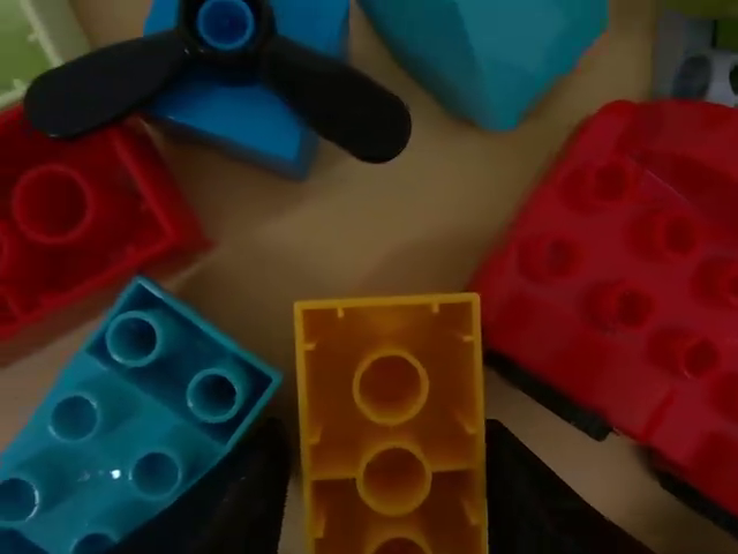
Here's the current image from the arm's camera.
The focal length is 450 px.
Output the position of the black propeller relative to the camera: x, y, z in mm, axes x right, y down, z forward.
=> (-7, -31, 75)
